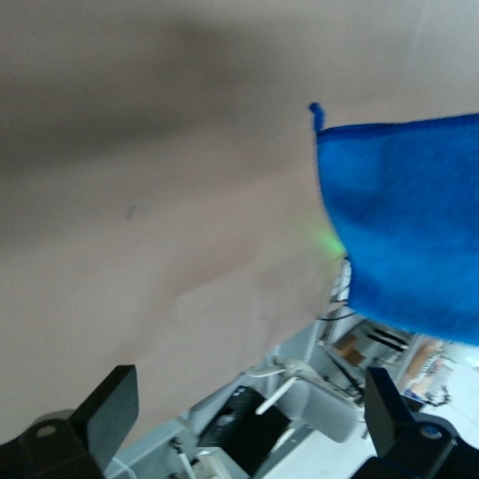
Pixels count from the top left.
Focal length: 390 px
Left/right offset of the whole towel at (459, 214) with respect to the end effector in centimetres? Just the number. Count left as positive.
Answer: -11.9
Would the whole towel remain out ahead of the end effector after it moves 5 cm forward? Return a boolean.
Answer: true
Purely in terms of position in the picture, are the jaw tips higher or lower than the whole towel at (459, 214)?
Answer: lower
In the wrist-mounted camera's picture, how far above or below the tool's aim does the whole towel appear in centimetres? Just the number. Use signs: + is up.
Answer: +7.4
